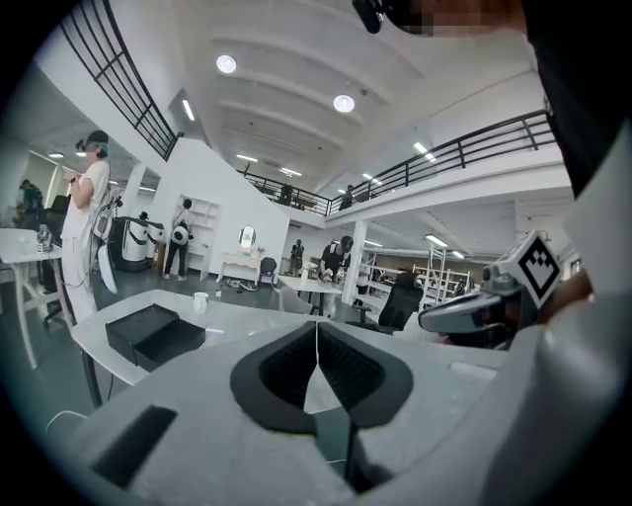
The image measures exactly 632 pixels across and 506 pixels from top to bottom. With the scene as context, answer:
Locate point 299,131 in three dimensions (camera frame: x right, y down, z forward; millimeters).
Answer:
(-675, -5010, 5414)

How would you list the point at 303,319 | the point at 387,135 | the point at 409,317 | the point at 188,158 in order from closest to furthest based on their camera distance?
1. the point at 303,319
2. the point at 409,317
3. the point at 188,158
4. the point at 387,135

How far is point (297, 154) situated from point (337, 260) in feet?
22.807

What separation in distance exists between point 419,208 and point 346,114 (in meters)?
4.672

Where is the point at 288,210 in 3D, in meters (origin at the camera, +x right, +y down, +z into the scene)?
(-1.050, -1.522, 5.719)

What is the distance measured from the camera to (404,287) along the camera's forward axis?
1.447m

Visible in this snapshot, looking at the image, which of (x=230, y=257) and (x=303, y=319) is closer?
(x=303, y=319)

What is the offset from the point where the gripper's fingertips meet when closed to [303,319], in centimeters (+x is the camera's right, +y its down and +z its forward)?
(-8.1, 39.1, 76.1)

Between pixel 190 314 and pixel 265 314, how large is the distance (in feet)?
1.339

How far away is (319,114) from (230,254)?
227.48 inches

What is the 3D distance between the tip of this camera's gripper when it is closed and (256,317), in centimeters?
79.7

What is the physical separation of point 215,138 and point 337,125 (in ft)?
17.365

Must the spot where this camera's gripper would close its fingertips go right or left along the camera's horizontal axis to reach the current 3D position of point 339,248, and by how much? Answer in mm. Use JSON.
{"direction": "right", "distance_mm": 331}

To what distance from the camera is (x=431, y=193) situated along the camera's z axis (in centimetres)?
212.2

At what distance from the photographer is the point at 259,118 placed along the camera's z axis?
15.538ft

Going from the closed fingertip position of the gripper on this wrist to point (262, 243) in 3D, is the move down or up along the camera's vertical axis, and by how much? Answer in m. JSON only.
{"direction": "up", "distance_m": 0.188}

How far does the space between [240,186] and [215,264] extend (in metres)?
2.186

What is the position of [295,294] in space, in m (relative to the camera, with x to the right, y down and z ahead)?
(-0.198, 0.459, 1.451)

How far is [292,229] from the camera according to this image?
623.6 cm

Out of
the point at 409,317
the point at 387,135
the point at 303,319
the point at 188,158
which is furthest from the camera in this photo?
the point at 387,135

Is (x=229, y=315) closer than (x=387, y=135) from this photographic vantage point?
Yes

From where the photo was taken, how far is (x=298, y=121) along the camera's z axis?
4.895m

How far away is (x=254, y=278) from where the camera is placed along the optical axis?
3.812 m

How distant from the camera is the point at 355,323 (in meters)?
1.593

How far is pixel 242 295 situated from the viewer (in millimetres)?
2867

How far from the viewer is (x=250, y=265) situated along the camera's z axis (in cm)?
358.5

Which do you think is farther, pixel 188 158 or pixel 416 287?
pixel 188 158
